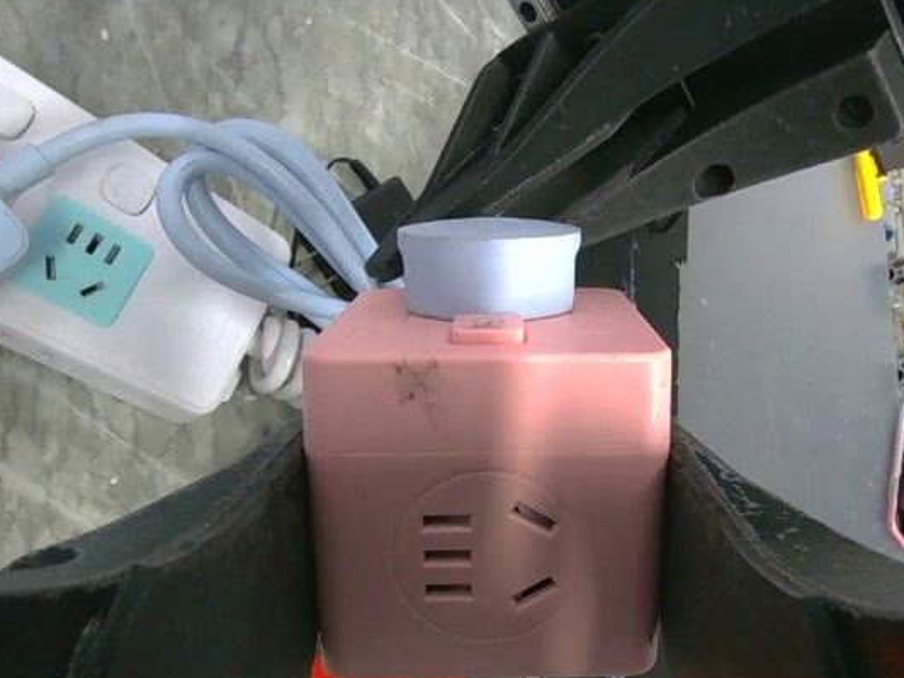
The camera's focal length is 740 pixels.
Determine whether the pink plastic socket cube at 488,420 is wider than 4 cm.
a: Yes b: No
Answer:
a
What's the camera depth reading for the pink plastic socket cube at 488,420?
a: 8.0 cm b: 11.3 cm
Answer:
b
